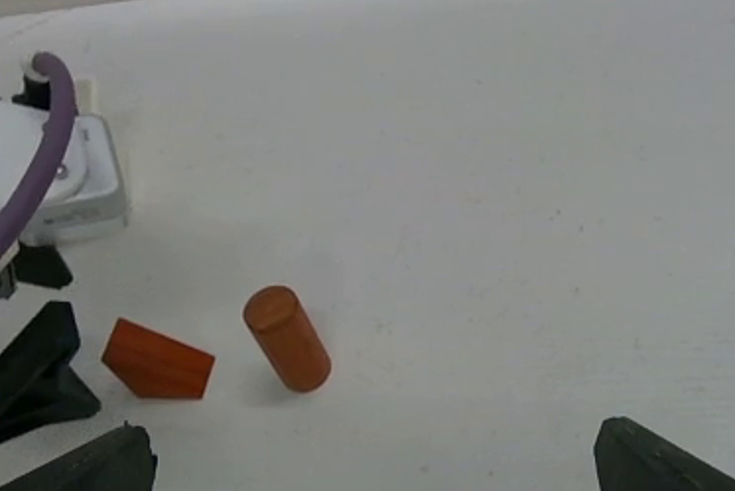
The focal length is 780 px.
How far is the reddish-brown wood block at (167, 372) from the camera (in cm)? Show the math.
Real size: about 5.6 cm
Endpoints: (107, 347), (203, 387)
Size in the image = sqrt((203 - 107)^2 + (387 - 347)^2) = 104 px
Depth = focal length * real size / size in the image = 780 * 5.6 / 104 = 42.0 cm
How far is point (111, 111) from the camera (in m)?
0.618
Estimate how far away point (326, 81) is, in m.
0.577
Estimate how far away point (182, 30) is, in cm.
66.4
